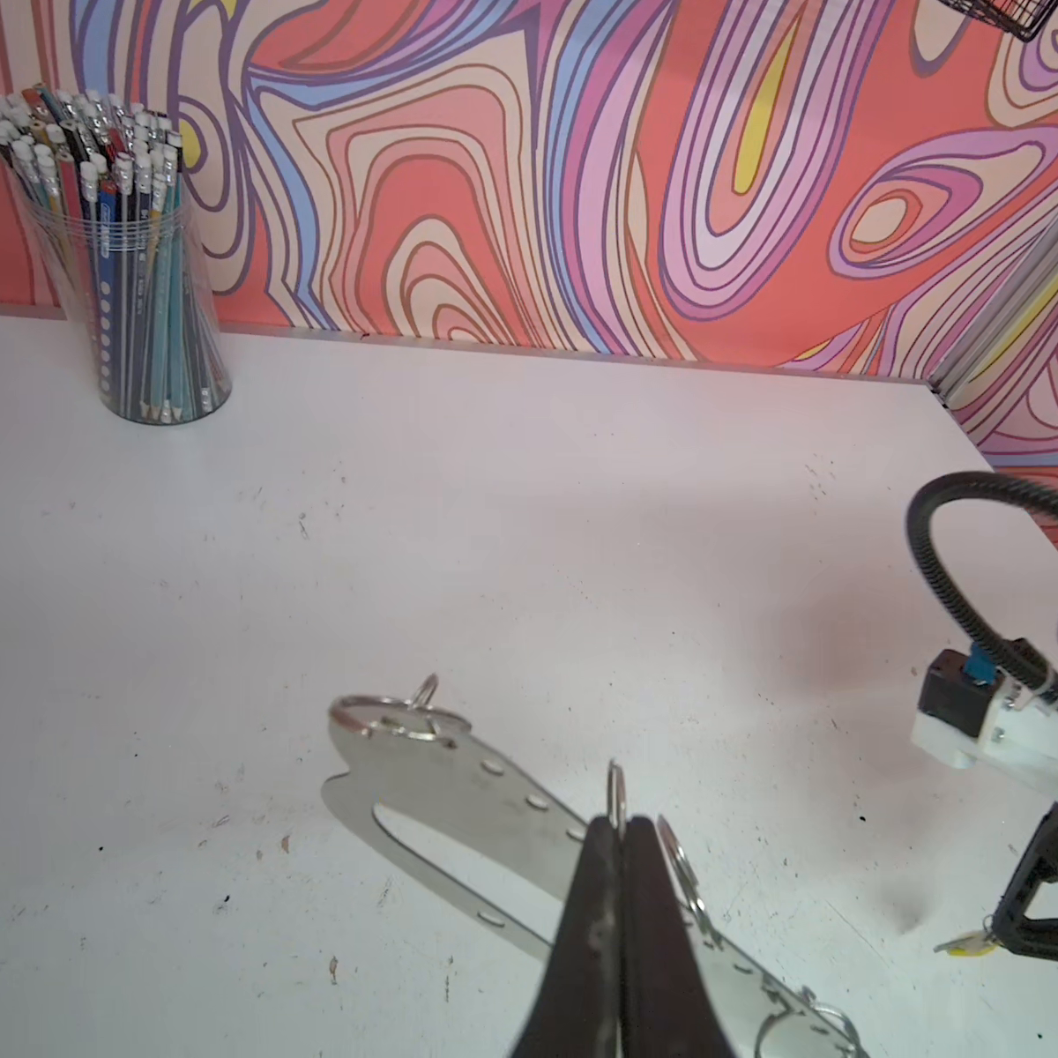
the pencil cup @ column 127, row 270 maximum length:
150 millimeters.
